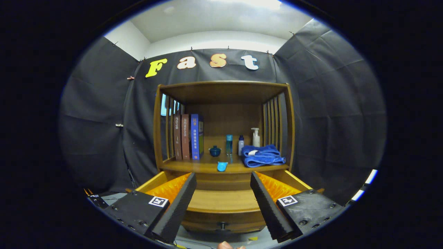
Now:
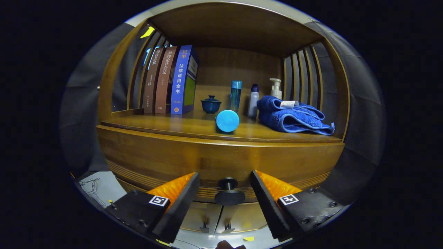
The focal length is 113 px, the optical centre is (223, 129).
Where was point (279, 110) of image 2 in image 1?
[247, 157]
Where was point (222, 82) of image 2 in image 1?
[221, 133]
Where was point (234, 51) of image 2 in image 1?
[226, 106]
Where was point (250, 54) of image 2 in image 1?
[237, 107]
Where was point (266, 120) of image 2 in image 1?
[243, 161]
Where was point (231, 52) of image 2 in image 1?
[224, 107]
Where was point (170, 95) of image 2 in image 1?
[191, 149]
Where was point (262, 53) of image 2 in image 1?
[247, 103]
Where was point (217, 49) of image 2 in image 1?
[214, 105]
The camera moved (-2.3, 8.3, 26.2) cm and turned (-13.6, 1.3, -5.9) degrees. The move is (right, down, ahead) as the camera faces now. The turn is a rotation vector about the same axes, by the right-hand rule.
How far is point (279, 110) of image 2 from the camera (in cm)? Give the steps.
In image 1: (247, 157)
Lens distortion: too large to triangulate
Estimated depth: about 19.9 cm
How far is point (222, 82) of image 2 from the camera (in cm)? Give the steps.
In image 1: (221, 133)
Lens distortion: too large to triangulate
Estimated depth: about 45.3 cm
